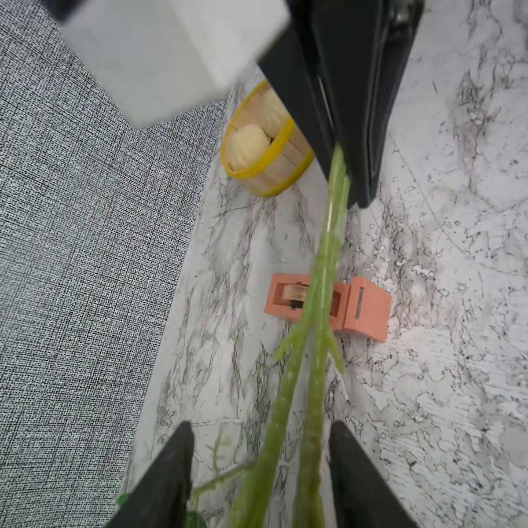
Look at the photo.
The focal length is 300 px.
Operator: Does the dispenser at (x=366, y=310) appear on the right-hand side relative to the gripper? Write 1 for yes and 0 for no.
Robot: 1
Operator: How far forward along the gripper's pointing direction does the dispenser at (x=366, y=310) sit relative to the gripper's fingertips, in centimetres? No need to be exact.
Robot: 14 centimetres.
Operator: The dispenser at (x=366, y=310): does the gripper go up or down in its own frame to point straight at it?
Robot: Down.
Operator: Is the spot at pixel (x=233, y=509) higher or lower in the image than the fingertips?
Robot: Lower.
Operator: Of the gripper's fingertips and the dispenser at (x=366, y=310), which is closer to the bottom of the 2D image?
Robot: The gripper's fingertips.
